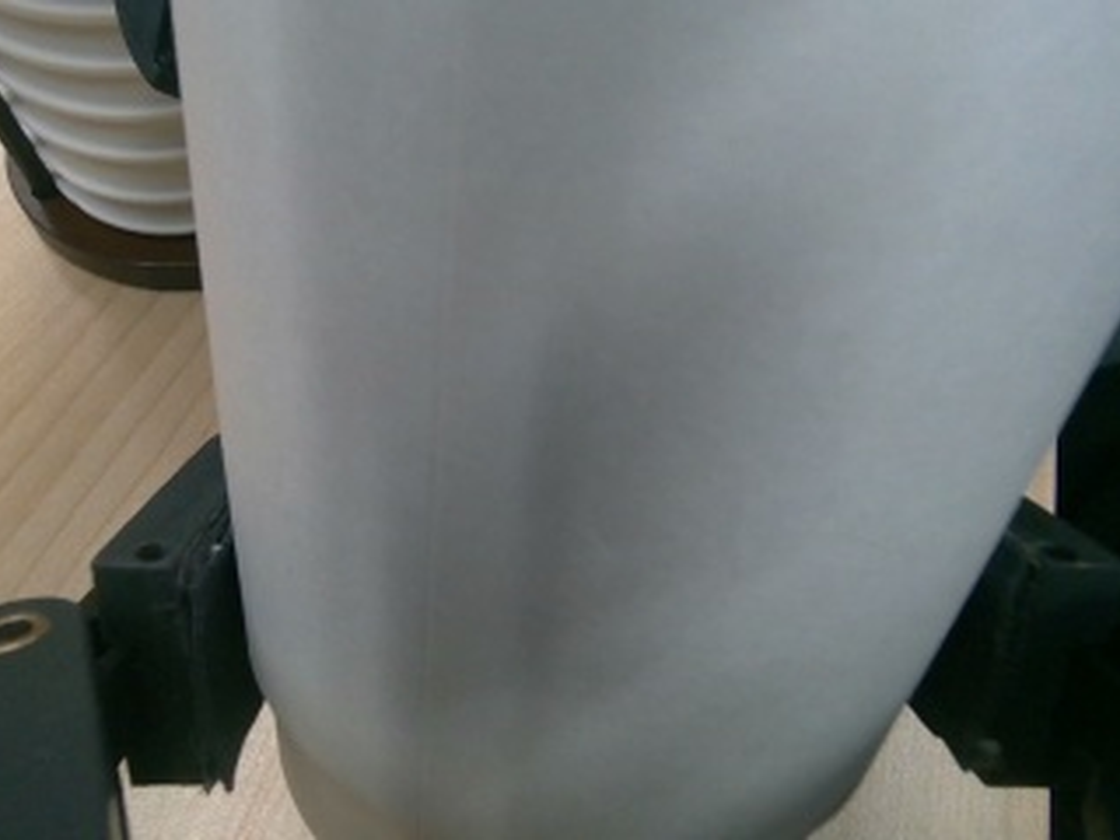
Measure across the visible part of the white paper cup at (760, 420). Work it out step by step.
Actual size ≈ 6.4 cm
Endpoints: (222, 420), (1062, 420)
Size in the image = 1062 - 222 = 840 px
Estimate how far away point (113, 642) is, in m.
0.070
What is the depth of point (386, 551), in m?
0.056
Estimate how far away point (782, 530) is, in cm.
5.1
